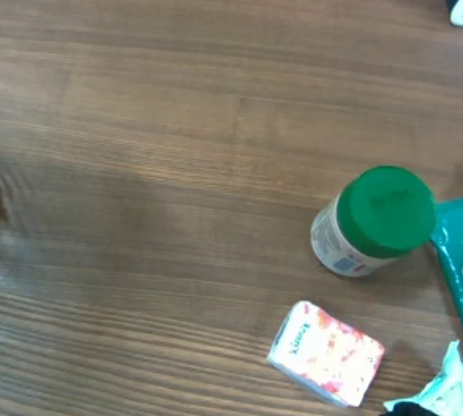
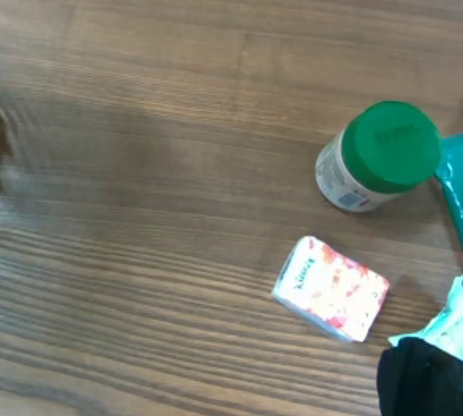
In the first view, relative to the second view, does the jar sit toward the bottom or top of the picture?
bottom
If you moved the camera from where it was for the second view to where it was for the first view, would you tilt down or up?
up
